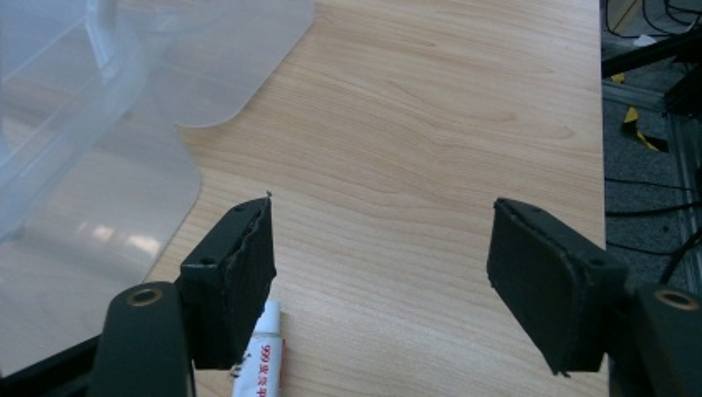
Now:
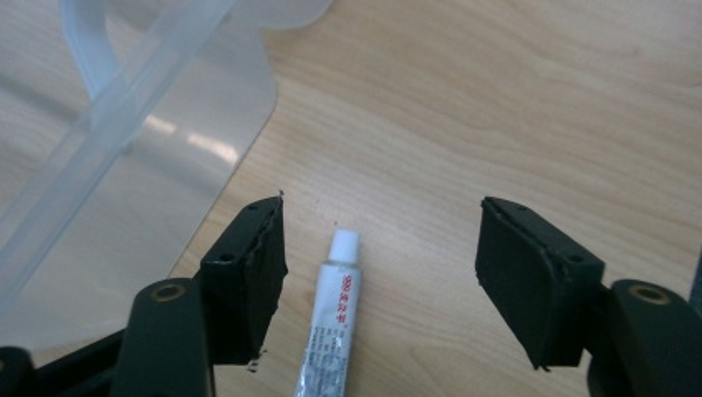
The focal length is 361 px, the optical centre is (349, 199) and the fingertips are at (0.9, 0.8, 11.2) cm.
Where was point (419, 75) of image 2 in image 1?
[331, 153]
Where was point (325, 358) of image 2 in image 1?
out of view
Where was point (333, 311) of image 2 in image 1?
[254, 386]
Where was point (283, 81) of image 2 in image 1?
[207, 172]
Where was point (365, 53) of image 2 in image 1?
[281, 141]
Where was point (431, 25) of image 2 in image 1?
[338, 113]
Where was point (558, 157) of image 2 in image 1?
[464, 209]
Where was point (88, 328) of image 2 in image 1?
out of view
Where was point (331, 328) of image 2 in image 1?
out of view
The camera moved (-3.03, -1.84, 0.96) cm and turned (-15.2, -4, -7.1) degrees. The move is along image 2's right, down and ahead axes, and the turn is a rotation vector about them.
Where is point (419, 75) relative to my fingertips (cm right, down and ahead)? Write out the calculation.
Match in image 1: (331, 153)
Lens distortion: small
With the camera's turn undone = (331, 153) rotated by (15.2, 4, 7.1) degrees = (368, 50)
Shift in x = 368 - 419 = -51 px
Pixels from centre = 368 - 349 = 19 px
Depth = (focal length · move right - pixels from centre · move ahead) / shift = (361 · (-3.03) - 19 · 0.96) / (-51) = (-1093.83 - 18.24) / (-51) = -1112.07 / (-51) = 21.8 cm
Right of the camera = (x - centre x) · depth / focal length = (419 - 349) · 21.8 / 361 = 4.2 cm
Down from the camera = (y - centre y) · depth / focal length = (75 - 199) · 21.8 / 361 = -7.5 cm
Offset = (right, down, depth) - fingertips = (4.2, -7.5, 21.8) - (0.9, 0.8, 11.2) = (3.3, -8.3, 10.6) cm
Would closing now pinch that exact spot? no
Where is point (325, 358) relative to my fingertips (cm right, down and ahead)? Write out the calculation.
Match in image 1: out of view, so can't triangulate
Depth by eye ≈ 15.7 cm
Right of the camera = (x - centre x) · depth / focal length = (325 - 349) · 15.7 / 361 = -1.0 cm
Down from the camera = (y - centre y) · depth / focal length = (358 - 199) · 15.7 / 361 = 6.9 cm
Offset = (right, down, depth) - fingertips = (-1.0, 6.9, 15.7) - (0.9, 0.8, 11.2) = (-1.9, 6.1, 4.5) cm
Would closing now pinch that exact spot? no
